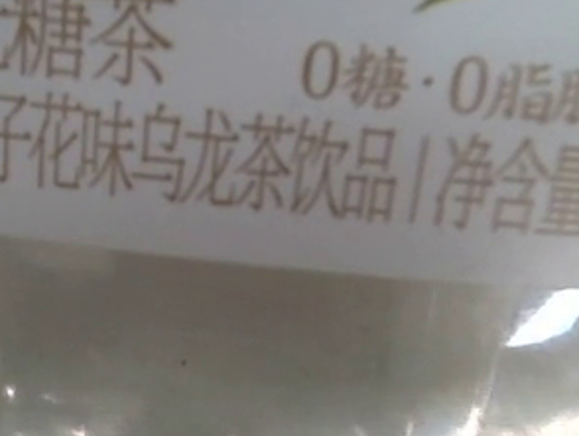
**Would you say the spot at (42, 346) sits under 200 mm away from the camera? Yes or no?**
Yes.

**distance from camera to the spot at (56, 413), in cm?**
10.8 cm.

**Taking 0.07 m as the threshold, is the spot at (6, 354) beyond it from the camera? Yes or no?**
Yes.

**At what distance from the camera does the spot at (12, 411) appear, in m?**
0.108 m.

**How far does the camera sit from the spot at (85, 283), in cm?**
10.3 cm.

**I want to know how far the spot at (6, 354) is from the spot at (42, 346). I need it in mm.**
5 mm.

